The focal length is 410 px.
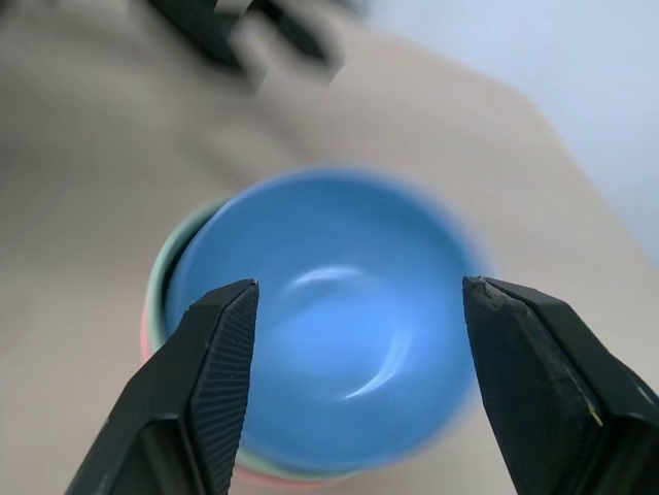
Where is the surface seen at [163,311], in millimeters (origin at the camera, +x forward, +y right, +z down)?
(155, -61, 25)

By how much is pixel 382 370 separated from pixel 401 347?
0.01 metres

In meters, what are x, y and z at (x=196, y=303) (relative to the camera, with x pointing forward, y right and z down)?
(0.082, -0.026, 0.011)

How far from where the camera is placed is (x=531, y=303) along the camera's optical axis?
0.07 m

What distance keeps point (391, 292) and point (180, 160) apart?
0.604ft

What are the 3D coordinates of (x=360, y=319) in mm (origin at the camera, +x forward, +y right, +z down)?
(205, 18, 36)

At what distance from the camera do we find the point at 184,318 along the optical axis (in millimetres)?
76

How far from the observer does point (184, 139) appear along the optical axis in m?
0.31

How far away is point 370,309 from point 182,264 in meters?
0.10

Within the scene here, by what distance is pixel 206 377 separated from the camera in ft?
0.21

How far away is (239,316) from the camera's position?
83 mm

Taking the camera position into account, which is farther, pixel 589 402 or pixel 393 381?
pixel 393 381

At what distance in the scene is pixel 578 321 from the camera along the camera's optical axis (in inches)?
2.72

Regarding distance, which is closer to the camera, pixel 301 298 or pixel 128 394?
pixel 128 394

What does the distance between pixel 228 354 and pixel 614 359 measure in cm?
6.4

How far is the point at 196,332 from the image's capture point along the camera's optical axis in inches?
2.81

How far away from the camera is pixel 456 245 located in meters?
0.20

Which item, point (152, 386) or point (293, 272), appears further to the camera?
point (293, 272)

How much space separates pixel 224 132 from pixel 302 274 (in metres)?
0.17

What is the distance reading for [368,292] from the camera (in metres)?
0.21
